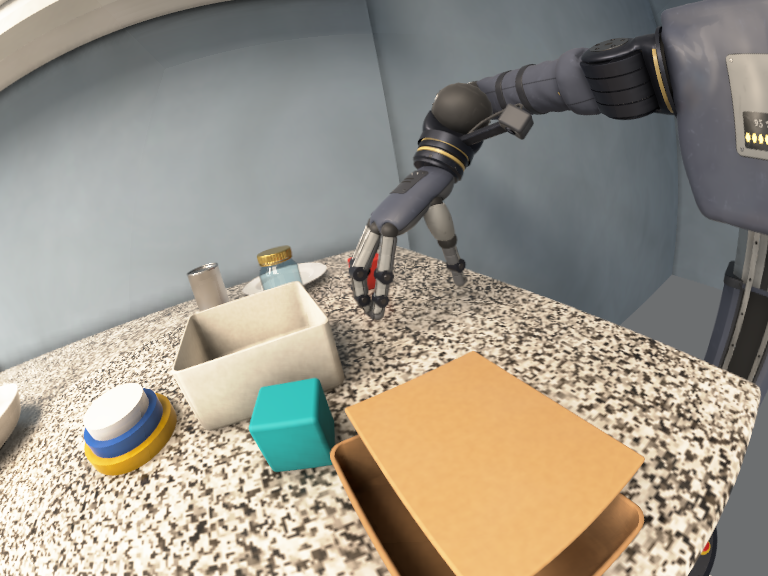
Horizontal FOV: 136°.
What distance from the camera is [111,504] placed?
0.523 ft

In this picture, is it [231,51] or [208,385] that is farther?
[231,51]

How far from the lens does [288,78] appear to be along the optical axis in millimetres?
626

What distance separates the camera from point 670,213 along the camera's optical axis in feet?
6.117

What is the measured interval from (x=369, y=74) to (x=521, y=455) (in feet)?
2.792

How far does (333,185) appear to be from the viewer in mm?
749

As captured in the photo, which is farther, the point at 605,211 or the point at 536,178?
the point at 605,211

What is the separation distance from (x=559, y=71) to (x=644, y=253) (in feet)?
6.700

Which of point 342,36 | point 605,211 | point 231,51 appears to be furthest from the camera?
point 605,211

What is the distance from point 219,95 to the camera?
573 mm

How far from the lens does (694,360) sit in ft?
0.670

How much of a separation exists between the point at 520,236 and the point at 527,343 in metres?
0.889

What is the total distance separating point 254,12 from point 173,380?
80.2 cm

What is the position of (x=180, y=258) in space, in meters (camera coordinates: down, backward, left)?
(-0.067, -0.636, 0.463)

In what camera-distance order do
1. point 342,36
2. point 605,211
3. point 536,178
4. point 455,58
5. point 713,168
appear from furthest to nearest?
point 605,211 > point 536,178 > point 455,58 > point 342,36 > point 713,168

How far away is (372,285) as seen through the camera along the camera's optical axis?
52.0 centimetres

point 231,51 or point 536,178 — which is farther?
point 536,178

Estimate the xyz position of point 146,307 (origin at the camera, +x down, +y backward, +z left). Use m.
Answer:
(0.046, -0.622, 0.560)

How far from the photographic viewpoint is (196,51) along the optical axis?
1.679ft

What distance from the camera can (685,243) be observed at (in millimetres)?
1968

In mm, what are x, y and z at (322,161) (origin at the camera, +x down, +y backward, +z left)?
(-300, -721, 146)

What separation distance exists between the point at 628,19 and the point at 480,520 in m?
2.669

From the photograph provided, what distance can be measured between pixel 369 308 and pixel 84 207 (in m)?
0.710
